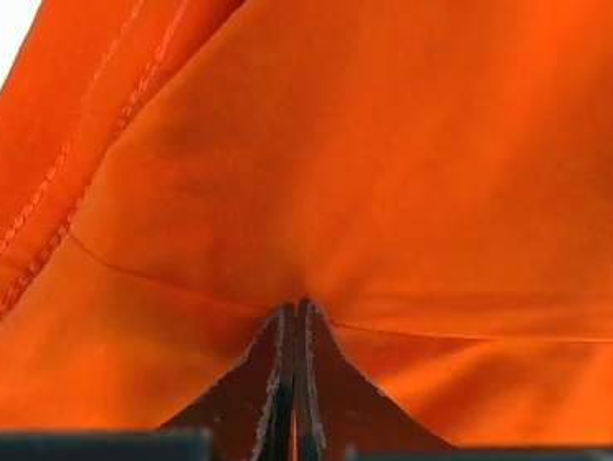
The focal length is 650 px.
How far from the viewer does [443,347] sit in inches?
6.20

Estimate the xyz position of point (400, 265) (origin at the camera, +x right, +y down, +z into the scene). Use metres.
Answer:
(0.021, 0.008, 0.147)

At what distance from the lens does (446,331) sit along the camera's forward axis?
15.6 centimetres

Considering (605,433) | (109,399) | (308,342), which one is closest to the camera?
(308,342)

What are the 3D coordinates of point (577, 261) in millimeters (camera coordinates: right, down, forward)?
(63, 7, 151)

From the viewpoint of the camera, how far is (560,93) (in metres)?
0.139

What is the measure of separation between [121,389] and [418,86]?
92 millimetres

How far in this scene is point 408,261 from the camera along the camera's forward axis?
147 millimetres

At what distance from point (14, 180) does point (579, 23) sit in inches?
4.82

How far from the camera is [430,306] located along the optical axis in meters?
0.153

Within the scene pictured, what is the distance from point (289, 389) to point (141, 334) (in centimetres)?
5.6

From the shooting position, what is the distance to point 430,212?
0.143 metres

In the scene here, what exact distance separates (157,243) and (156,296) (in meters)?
0.013

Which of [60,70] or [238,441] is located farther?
[60,70]

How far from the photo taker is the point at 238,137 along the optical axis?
130mm

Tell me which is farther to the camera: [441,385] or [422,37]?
[441,385]

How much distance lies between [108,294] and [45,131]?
0.121ft

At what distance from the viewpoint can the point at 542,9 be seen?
131 mm

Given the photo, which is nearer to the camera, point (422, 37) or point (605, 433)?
point (422, 37)

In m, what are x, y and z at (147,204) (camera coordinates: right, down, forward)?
(-0.032, -0.005, 0.132)

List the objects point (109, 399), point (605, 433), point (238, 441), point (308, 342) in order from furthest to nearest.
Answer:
1. point (605, 433)
2. point (109, 399)
3. point (308, 342)
4. point (238, 441)

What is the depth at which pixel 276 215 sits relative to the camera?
0.137 m

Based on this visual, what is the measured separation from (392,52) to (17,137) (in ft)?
0.259
